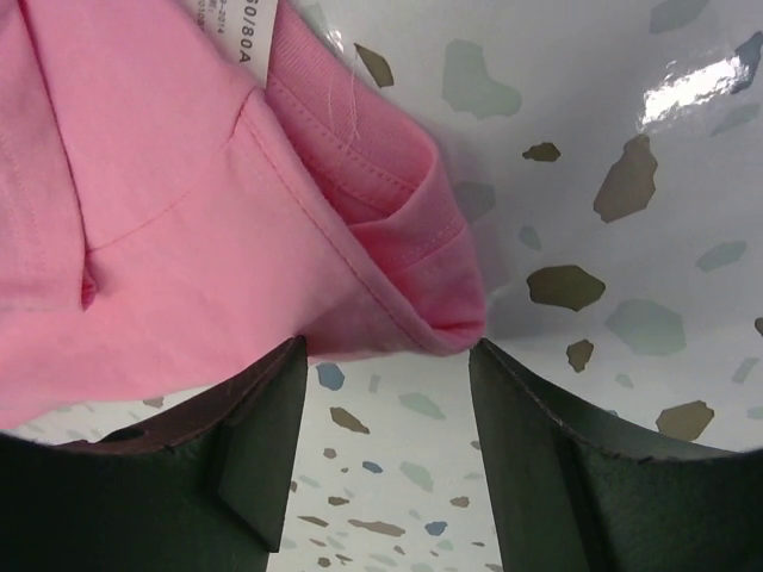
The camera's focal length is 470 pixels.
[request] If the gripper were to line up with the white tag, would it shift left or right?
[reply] From what I can see, left.
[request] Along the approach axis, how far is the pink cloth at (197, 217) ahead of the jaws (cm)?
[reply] About 3cm along the axis.
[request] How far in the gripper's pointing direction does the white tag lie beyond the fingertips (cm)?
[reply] 4cm or so.
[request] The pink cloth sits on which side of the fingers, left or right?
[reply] Left for the pink cloth.
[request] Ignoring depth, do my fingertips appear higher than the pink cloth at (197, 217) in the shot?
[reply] No.
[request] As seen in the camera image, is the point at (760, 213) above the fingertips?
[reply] Yes.
